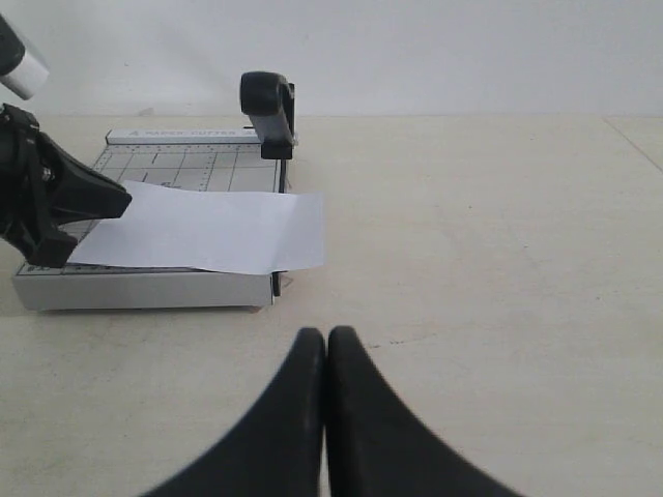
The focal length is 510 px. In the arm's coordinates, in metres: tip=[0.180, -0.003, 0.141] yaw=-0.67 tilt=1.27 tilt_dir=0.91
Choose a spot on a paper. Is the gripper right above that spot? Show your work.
Paper: at (224, 232)
Spot straight below the gripper: below the picture
Gap right in the picture ≈ -0.079 m
Gap up in the picture ≈ 0.237 m
Picture right, in the arm's axes = (cos(yaw), sin(yaw)) = (cos(-0.67), sin(-0.67)) = (0.784, -0.621)
Picture up, in the arm's axes = (-sin(yaw), cos(yaw)) = (0.621, 0.784)
Move = gap right * picture right + gap up * picture up = -0.079 * (0.784, -0.621) + 0.237 * (0.621, 0.784) = (0.085, 0.235) m
New position = tip + move = (0.180, -0.003) + (0.085, 0.235) = (0.265, 0.232) m
Distance to move = sqrt(0.085^2 + 0.235^2) = 0.250 m
Lined up (within 0.02 m)? 0.250 >= 0.02, so no
